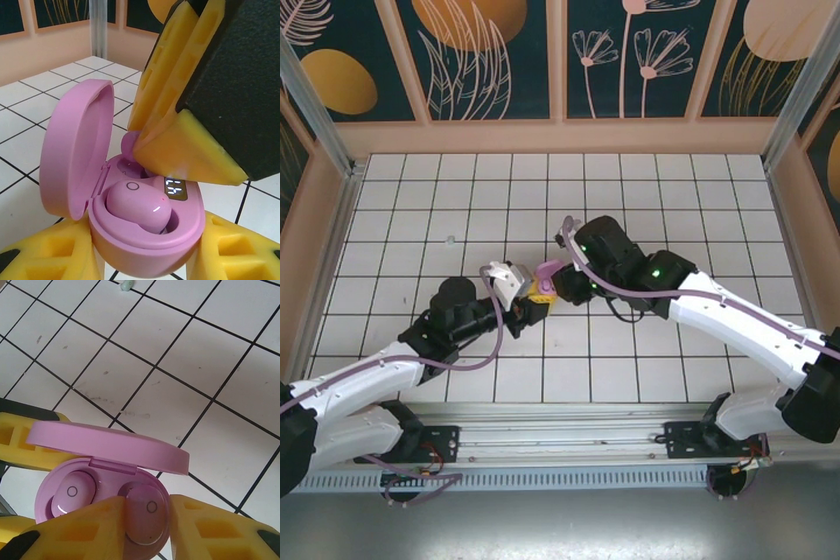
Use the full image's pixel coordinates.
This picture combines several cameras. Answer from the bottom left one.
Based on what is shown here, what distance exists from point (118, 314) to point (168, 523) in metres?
0.380

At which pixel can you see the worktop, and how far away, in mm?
(212,402), 312 mm

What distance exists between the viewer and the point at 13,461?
104mm

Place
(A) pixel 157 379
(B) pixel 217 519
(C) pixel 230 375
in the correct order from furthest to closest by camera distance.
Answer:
(A) pixel 157 379, (C) pixel 230 375, (B) pixel 217 519

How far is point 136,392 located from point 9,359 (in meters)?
0.264

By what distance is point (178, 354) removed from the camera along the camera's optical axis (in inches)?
13.57

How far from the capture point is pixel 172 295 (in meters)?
0.377

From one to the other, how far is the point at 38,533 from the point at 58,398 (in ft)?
1.107

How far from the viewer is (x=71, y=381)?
0.380 meters

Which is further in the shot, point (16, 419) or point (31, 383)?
point (31, 383)

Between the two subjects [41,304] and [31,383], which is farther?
[41,304]

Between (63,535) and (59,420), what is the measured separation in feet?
0.192

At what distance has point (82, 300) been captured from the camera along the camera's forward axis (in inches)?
16.76

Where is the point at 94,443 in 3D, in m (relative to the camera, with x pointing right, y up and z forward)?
(-0.013, -0.007, 0.067)

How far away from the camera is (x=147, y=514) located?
3.44 inches

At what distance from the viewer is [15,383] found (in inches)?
16.16

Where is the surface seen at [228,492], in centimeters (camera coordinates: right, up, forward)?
(10.7, -8.7, 27.6)

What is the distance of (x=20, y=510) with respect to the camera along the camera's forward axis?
33.8 centimetres
